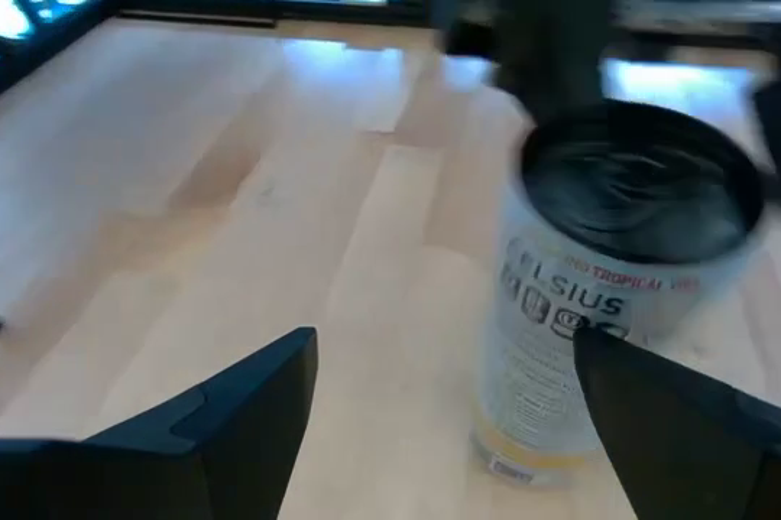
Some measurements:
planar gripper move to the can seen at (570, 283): right by 1in, up by 1in
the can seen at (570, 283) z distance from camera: 4in
